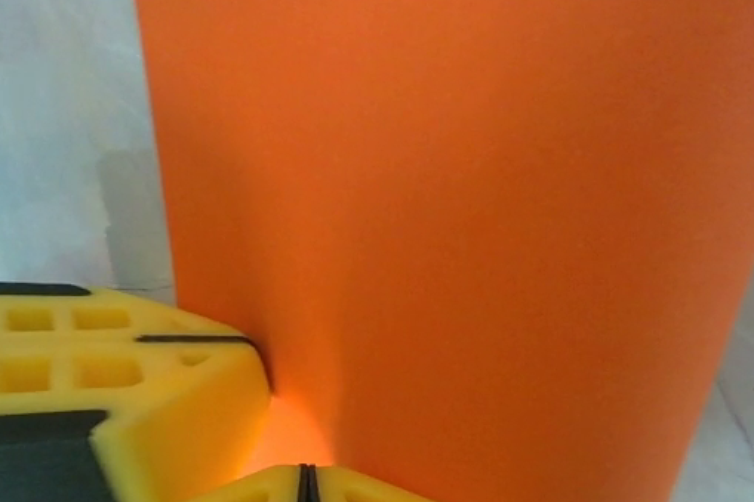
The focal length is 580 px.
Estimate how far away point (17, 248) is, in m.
0.15
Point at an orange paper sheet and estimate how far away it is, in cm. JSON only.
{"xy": [471, 154], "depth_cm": 7.2}
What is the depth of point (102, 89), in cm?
10.6
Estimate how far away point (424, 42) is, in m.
0.07
